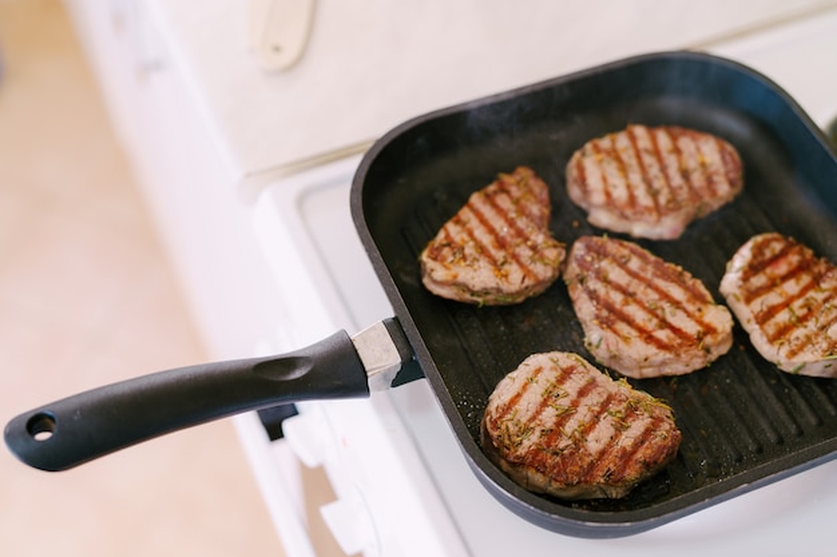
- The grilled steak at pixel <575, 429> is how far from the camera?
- Approx. 68.5 centimeters
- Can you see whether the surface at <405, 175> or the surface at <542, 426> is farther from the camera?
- The surface at <405, 175>
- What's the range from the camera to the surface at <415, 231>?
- Approx. 77.7 centimeters
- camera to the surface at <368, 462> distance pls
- Approx. 71.2 centimeters
